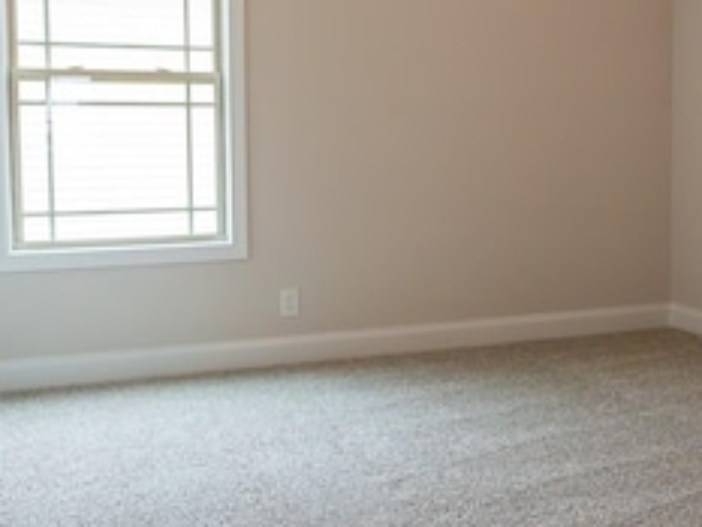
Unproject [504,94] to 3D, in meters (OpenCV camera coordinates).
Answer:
(0.85, -0.93, 4.75)

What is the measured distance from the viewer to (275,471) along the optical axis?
322cm

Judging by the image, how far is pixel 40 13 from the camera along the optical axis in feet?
14.2

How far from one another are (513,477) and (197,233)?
7.25 feet

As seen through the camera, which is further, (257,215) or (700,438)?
(257,215)

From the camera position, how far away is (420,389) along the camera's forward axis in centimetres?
408

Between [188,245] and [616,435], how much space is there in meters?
2.24

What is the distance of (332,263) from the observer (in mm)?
4635

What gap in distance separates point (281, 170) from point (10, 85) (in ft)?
4.11

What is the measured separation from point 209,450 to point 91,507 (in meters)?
0.54

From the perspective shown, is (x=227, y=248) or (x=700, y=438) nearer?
(x=700, y=438)

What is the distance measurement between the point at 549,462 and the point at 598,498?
345 mm

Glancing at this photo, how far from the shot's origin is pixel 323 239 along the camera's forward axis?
15.1 feet

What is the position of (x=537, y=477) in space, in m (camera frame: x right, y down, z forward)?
(0.65, 0.72, 3.01)

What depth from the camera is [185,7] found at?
175 inches

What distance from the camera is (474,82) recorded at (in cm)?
470

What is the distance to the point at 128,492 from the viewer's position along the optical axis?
3.11m

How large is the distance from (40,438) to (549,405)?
6.61 feet

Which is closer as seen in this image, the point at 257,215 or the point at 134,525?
the point at 134,525

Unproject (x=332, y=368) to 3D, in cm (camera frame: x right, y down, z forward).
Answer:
(-6, 51, 449)

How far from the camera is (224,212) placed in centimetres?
455
